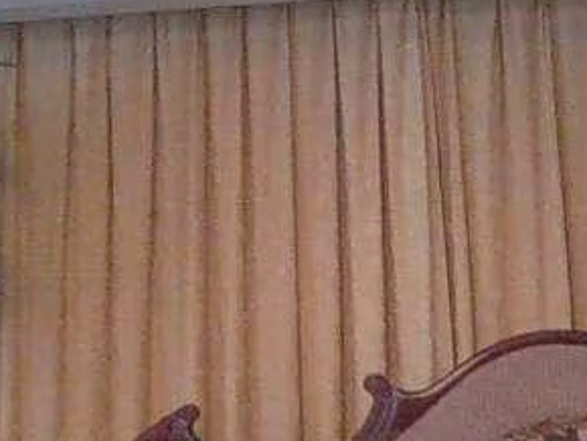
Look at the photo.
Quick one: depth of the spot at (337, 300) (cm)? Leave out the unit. 282.9
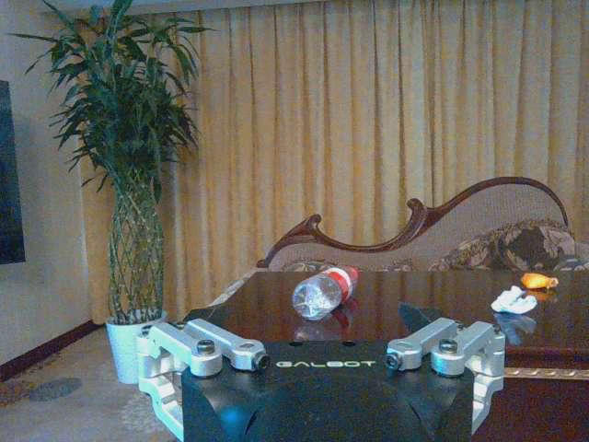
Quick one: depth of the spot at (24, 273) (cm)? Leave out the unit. 225.4
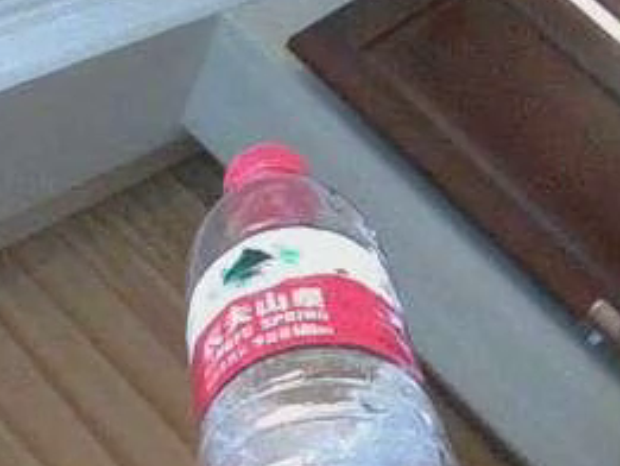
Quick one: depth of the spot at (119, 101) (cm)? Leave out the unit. 259.7
